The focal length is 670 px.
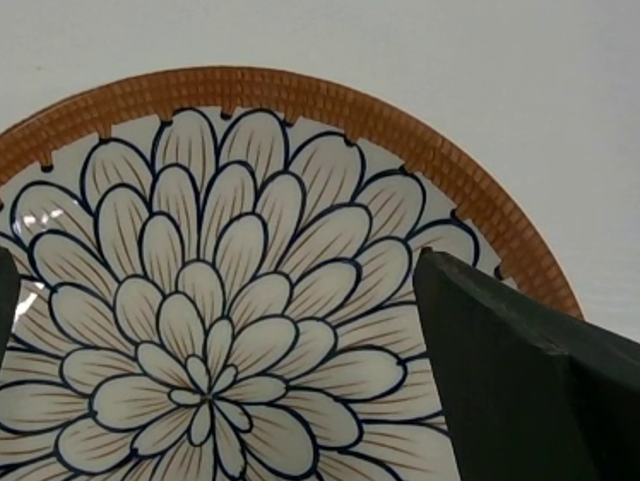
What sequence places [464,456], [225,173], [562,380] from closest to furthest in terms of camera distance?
[562,380], [464,456], [225,173]

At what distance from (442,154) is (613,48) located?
0.380ft

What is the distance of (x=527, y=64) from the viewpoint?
0.27 m

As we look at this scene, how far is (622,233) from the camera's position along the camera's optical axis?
0.24m

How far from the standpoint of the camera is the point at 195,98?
0.706 ft

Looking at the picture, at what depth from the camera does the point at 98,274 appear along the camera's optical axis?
0.693 feet

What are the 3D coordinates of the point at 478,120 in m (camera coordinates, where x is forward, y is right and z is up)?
(0.255, 0.058, 0.045)

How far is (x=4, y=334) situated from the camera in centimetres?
14.0

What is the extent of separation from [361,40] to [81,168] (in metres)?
0.13

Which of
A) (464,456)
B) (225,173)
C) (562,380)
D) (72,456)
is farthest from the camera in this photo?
(225,173)

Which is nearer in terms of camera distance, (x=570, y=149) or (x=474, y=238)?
(x=474, y=238)

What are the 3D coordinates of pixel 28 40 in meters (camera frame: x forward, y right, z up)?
(0.266, -0.123, 0.085)

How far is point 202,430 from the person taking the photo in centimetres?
19.4

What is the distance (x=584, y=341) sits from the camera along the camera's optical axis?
3.84 inches

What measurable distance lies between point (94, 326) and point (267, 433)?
0.204ft

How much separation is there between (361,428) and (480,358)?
8.6cm

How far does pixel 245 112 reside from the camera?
218mm

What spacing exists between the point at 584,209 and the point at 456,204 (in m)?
0.06

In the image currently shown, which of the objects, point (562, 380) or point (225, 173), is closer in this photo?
point (562, 380)

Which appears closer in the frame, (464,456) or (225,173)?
(464,456)

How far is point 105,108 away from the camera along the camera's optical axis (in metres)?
0.21

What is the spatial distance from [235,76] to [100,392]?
10.7 cm

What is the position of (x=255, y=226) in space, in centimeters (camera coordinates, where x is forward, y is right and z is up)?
(22.1, -2.2, 0.5)
